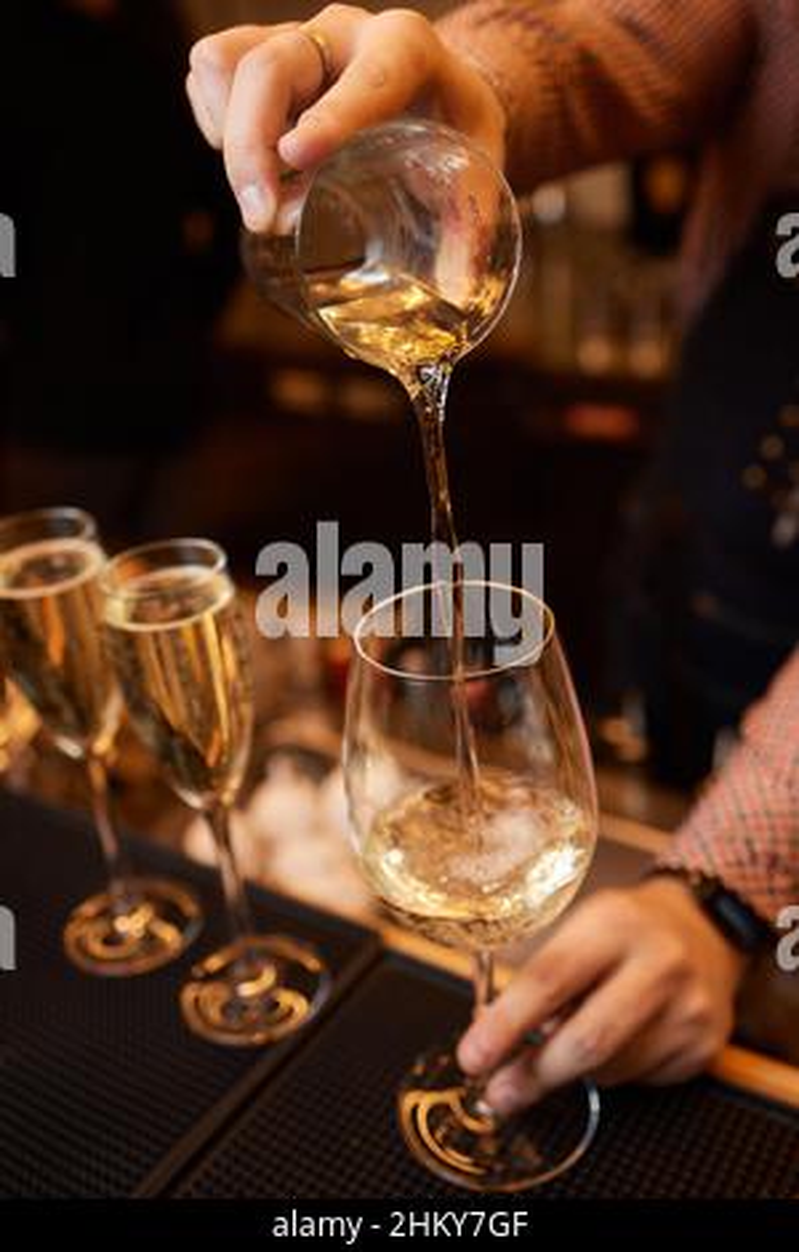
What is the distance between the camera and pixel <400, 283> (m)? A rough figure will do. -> That's 0.89 m.
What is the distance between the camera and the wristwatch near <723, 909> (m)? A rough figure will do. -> That's 1.00 m.
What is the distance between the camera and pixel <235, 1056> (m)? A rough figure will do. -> That's 0.96 m.
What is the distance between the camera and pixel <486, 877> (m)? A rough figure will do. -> That's 0.89 m.
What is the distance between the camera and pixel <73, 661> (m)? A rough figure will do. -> That's 1.02 m.
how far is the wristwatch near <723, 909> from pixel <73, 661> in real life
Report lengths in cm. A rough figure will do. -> Around 34 cm.
